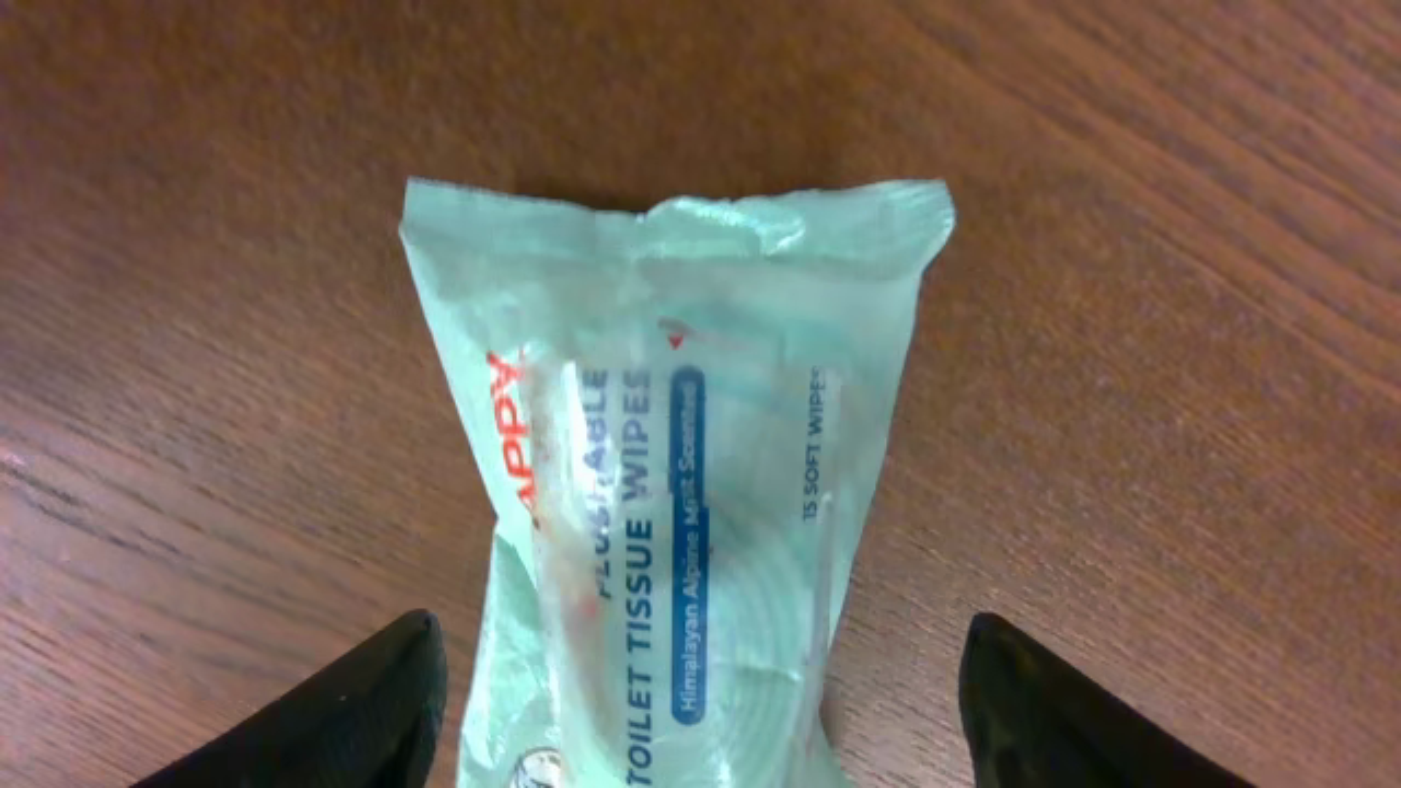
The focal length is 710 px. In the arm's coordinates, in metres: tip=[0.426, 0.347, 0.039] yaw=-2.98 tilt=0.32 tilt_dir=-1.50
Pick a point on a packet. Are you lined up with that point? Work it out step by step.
Packet: pixel (692, 561)
Where the gripper would land: (692, 652)
Offset right in the image ≈ -0.001 m
Offset up in the image ≈ 0.015 m
Image right, in the arm's axes = (cos(yaw), sin(yaw)) = (cos(-2.98), sin(-2.98)) = (-0.987, -0.161)
Image up, in the arm's axes = (-sin(yaw), cos(yaw)) = (0.161, -0.987)
Move = offset right × image right + offset up × image up = -0.001 × (-0.987, -0.161) + 0.015 × (0.161, -0.987) = (0.003, -0.015) m
New position = tip + move = (0.426, 0.347) + (0.003, -0.015) = (0.429, 0.332) m
Distance to move = √(0.003² + (-0.015)²) = 0.015 m
Lined up (within 0.02 m)? 0.015 < 0.02, so yes
